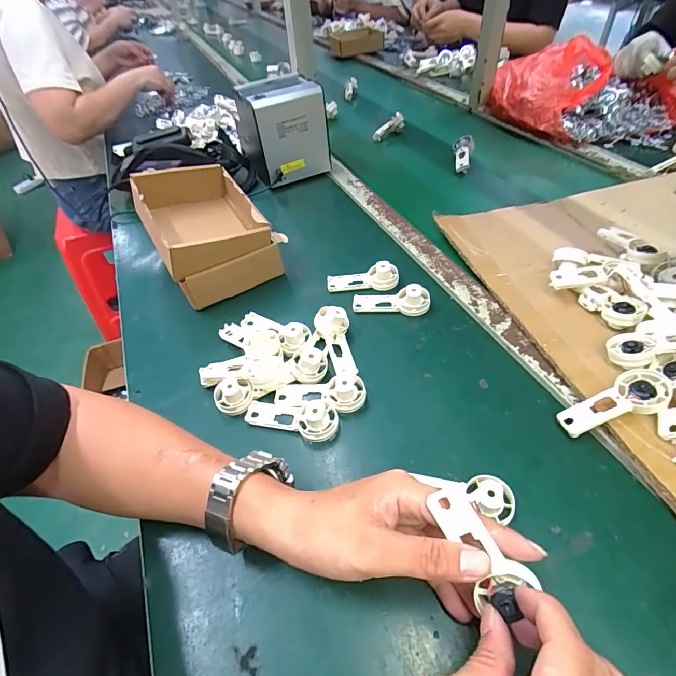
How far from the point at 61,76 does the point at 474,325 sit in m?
1.02

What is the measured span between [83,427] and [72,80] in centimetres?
92.7

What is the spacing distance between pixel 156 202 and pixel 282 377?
12.27 inches

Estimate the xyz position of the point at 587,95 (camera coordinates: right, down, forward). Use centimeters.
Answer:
(51.9, -50.4, 83.1)

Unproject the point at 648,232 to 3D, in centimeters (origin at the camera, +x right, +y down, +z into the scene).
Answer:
(45.0, -15.3, 57.9)

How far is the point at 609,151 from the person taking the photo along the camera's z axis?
0.77 meters

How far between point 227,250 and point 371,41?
4.637 feet

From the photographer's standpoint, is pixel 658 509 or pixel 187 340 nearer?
pixel 658 509

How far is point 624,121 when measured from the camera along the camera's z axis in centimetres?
81.4

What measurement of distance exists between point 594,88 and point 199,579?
1.08 m

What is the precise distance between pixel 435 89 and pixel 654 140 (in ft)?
1.92

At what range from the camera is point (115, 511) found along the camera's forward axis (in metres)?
0.33

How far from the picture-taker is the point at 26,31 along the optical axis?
0.83 m

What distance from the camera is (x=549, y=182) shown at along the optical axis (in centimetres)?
81.3

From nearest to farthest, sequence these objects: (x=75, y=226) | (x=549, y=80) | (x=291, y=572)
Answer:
(x=291, y=572)
(x=549, y=80)
(x=75, y=226)

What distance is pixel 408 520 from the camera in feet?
0.88

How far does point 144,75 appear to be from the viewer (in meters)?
1.06

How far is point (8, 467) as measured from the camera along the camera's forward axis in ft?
0.92

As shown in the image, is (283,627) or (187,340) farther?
(187,340)

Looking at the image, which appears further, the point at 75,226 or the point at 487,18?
the point at 75,226

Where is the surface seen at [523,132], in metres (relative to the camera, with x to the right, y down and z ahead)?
(0.416, -0.459, 0.894)

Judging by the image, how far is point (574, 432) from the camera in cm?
35.5

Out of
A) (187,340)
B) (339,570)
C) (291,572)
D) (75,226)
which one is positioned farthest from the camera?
(75,226)
